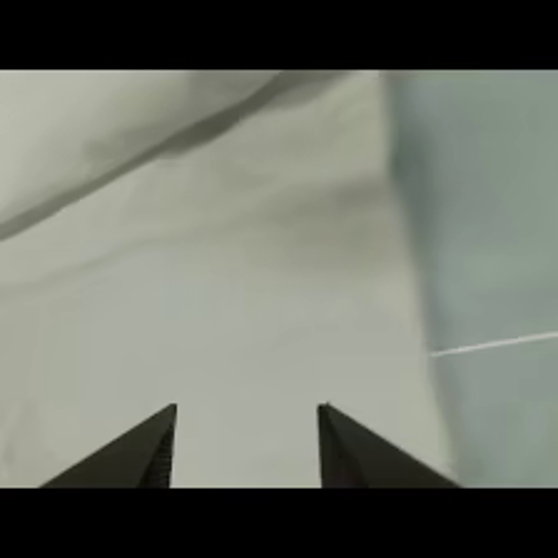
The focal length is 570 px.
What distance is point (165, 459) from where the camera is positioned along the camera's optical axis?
17.6 centimetres

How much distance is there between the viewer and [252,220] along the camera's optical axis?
265 millimetres

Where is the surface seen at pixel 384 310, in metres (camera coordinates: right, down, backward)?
(0.060, 0.000, -0.241)

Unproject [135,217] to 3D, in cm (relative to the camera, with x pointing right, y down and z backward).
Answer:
(-5.7, -4.9, -30.5)

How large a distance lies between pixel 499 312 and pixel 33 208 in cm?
26.8

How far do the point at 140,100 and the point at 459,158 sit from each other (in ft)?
0.513

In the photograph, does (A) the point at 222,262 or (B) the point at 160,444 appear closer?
(B) the point at 160,444

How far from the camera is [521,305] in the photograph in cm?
21.2

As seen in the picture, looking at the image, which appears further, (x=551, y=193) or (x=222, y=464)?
(x=222, y=464)

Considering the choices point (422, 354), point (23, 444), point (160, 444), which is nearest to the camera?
point (160, 444)

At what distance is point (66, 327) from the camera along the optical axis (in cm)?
36.2

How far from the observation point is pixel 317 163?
0.788ft

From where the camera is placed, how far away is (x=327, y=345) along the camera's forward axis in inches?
10.27

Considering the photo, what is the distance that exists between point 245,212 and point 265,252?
0.068 feet

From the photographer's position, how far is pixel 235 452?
0.311 metres

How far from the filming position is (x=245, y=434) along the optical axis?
303 mm

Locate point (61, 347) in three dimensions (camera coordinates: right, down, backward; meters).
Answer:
(-0.118, 0.024, -0.371)

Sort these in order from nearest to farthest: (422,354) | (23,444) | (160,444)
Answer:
1. (160,444)
2. (422,354)
3. (23,444)

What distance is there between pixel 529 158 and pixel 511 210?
0.018 m

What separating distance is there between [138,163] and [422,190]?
0.480ft

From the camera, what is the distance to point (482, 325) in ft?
0.727

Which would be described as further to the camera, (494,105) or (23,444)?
(23,444)

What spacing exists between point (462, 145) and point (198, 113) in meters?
0.121
